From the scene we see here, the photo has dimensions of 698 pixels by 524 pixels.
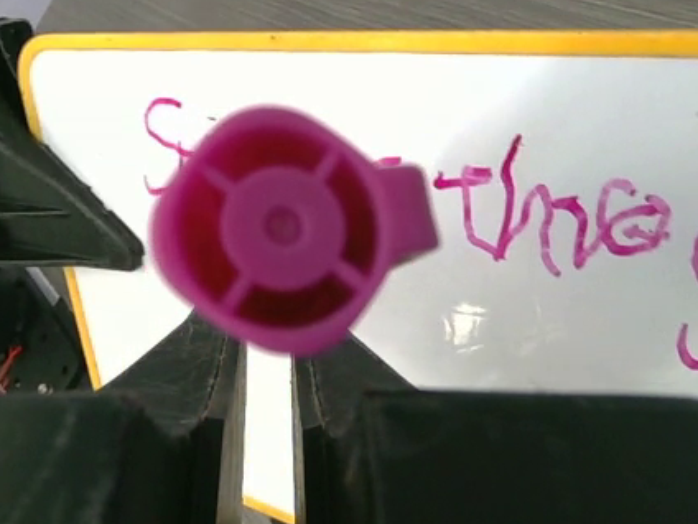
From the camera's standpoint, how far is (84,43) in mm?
225

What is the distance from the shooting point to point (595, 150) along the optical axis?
0.167m

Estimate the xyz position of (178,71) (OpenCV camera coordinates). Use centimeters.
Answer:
(-5.8, -6.5, 21.2)

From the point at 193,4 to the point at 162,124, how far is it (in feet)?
0.999

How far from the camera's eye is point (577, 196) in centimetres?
17.5

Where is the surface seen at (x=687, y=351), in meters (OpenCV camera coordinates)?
(0.088, 0.023, 0.180)

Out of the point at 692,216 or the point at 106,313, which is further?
the point at 106,313

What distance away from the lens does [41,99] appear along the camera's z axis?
0.248 metres

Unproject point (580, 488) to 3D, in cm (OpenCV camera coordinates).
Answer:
(1.1, 1.1, 3.4)

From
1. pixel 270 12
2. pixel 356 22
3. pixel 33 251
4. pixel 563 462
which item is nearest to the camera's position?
pixel 563 462

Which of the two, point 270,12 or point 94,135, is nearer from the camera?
point 94,135

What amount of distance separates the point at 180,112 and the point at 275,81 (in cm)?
4.3

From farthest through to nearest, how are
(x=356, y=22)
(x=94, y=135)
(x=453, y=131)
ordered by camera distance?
(x=356, y=22) > (x=94, y=135) > (x=453, y=131)

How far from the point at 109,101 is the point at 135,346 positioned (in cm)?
11.4

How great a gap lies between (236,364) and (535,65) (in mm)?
115

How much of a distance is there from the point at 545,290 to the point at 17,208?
0.211 meters

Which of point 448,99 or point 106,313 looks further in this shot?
point 106,313

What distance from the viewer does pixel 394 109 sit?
18.5cm

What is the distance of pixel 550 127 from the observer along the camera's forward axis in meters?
0.169

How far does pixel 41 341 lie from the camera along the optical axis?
46.5 cm

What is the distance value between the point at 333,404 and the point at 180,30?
47.1cm

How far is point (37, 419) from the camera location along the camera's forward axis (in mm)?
33

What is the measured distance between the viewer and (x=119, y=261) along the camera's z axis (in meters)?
0.258
